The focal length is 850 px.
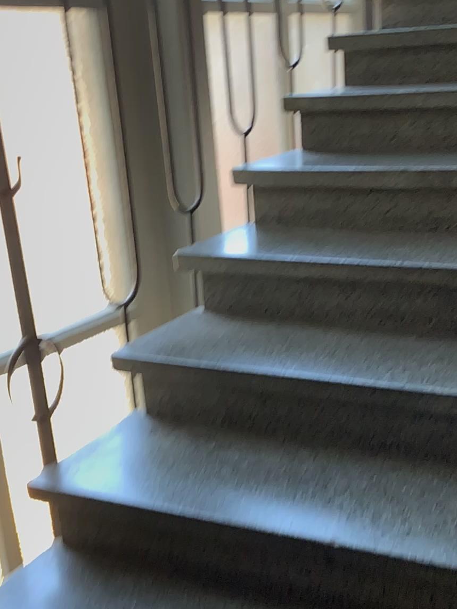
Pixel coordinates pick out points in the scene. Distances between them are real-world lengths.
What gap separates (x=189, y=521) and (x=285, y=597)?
216 mm

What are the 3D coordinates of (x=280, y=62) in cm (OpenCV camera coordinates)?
(16, -72, 259)

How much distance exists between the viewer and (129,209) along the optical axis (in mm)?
2603

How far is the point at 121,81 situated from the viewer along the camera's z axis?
2.47 meters

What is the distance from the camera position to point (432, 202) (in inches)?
80.7

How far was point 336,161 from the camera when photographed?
2408 millimetres

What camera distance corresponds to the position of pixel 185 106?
8.24ft

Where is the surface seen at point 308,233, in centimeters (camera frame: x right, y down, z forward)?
(21, -18, 221)

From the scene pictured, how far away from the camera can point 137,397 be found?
196 cm

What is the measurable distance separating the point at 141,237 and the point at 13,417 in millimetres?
741

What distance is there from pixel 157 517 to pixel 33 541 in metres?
0.85

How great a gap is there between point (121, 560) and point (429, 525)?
1.97 feet

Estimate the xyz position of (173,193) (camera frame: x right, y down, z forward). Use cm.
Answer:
(-17, -33, 260)

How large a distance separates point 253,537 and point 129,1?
5.28ft

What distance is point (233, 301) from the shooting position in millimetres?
2063

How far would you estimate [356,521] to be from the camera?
1429 millimetres

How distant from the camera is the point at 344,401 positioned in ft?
5.32
